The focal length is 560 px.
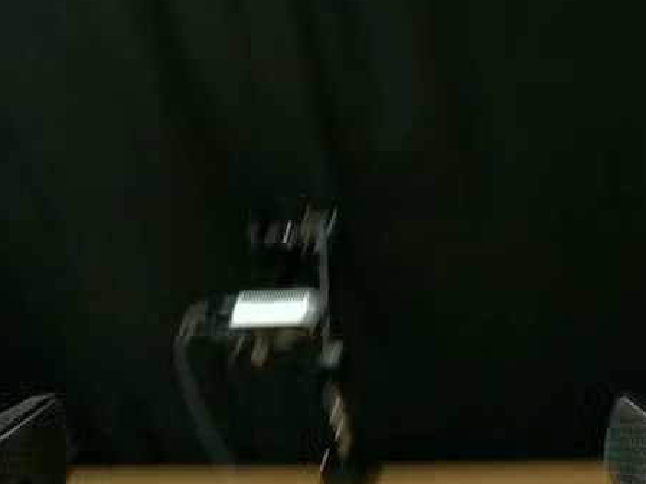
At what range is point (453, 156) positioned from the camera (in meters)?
0.610

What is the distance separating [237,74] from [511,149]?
31.7cm

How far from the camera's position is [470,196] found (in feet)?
2.039

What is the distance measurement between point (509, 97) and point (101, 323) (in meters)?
0.622

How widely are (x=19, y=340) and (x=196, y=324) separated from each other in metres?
0.468

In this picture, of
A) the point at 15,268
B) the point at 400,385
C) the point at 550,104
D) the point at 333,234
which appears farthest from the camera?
the point at 15,268

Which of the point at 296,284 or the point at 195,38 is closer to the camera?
the point at 195,38

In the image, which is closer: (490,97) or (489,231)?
(490,97)

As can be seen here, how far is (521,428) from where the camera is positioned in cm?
71.4

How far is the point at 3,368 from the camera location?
0.888 meters

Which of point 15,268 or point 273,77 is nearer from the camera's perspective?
point 273,77

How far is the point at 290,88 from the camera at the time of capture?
0.629 m

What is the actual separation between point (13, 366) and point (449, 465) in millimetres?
670

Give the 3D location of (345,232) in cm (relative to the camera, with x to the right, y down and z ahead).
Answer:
(2.7, -1.2, 67.6)

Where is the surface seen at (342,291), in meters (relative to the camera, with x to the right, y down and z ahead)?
(0.025, 0.062, 0.708)

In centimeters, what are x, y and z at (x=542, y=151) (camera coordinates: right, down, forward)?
(23.3, -9.6, 58.3)

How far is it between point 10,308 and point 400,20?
0.689 meters

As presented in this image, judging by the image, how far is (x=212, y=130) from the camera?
0.670m

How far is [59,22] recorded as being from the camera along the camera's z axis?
650 mm

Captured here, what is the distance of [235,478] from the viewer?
0.704m

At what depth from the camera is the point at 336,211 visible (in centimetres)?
67.1

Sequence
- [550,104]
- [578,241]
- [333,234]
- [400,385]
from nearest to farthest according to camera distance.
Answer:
[550,104] → [578,241] → [333,234] → [400,385]

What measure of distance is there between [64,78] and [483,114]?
498 mm
